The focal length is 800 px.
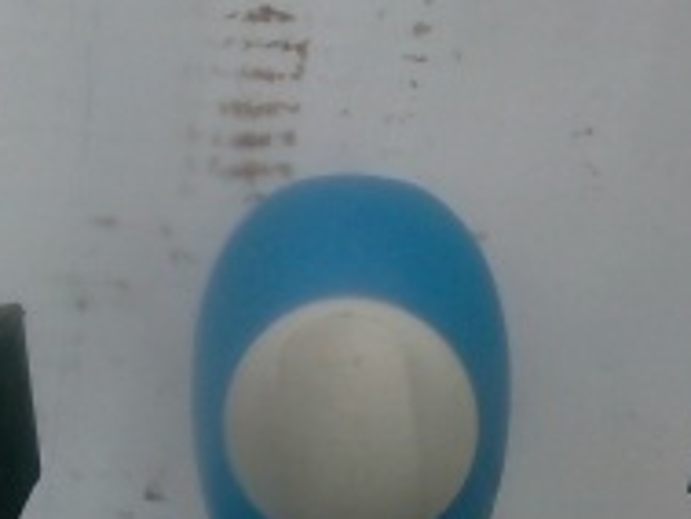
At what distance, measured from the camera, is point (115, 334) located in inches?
11.37

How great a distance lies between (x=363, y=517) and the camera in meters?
0.10

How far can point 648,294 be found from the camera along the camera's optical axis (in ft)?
0.95

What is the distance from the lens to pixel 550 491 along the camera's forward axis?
29.1 centimetres

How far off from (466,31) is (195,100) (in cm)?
9.9

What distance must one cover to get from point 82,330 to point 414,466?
218mm

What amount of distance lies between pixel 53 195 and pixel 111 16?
0.226 ft

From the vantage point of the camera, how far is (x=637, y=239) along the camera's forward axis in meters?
0.29

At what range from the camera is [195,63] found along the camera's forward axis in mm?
287

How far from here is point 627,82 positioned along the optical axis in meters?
0.29

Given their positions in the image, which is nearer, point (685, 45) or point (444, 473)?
point (444, 473)

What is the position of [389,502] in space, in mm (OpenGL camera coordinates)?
(5, -31, -100)

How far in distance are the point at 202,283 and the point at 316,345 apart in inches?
7.85

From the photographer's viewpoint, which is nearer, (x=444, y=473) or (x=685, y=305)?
(x=444, y=473)

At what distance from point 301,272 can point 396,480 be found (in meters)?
0.03

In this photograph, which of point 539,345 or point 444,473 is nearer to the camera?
point 444,473

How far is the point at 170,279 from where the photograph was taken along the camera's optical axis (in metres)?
0.29

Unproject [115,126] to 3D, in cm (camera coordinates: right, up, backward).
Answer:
(-8.5, 4.9, -28.7)

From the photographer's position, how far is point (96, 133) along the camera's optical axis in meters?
0.29

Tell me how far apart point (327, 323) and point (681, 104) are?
0.24 m

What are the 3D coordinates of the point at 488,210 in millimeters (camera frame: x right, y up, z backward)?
(50, 17, -289)
